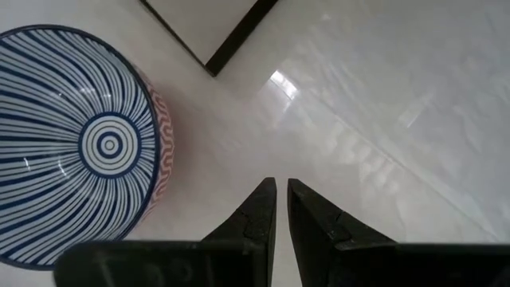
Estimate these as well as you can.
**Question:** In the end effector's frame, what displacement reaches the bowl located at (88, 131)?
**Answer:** Shift 0.131 metres left, 0.000 metres up and 0.078 metres forward.

